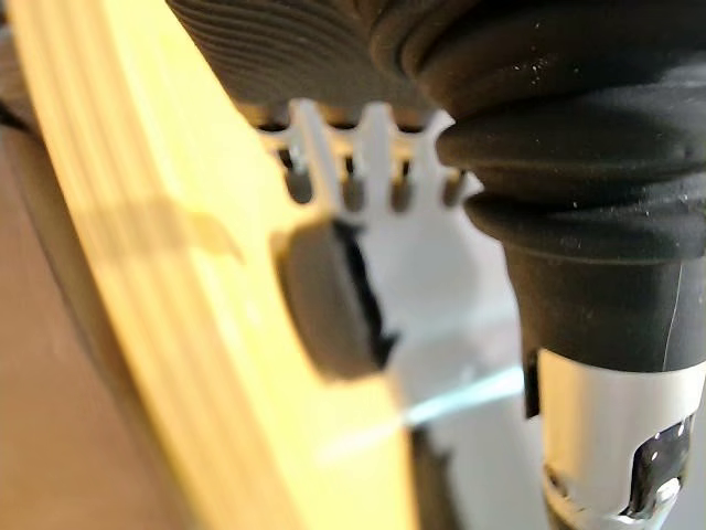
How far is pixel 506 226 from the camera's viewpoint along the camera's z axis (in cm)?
6.4

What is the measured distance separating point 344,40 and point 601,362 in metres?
0.09

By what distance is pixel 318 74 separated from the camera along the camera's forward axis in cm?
8.9

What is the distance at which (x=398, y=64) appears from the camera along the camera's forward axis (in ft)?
0.24

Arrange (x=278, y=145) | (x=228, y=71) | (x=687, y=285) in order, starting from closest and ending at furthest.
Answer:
(x=687, y=285), (x=228, y=71), (x=278, y=145)

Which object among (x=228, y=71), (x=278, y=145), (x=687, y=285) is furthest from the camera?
(x=278, y=145)

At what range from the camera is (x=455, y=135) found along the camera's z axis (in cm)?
6.5

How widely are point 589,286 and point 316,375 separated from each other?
24.6cm

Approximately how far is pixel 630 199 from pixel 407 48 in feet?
0.16

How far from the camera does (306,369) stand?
270 millimetres

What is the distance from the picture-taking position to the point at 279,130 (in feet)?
0.41

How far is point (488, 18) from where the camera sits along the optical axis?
5.2 centimetres

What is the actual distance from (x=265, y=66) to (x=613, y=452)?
4.79 inches

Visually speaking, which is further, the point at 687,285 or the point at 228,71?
the point at 228,71

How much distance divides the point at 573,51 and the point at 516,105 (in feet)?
0.03

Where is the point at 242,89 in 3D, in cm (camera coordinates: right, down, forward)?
(-3.5, -5.2, 9.5)

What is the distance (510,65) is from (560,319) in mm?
49

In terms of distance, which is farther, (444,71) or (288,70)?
(288,70)

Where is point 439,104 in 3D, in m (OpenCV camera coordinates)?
(0.016, -0.036, 0.071)

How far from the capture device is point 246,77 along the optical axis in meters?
0.09

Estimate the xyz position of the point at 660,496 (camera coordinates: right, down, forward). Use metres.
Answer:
(0.065, 0.049, 0.072)

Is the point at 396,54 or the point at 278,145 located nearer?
the point at 396,54

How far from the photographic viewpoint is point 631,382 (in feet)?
0.22
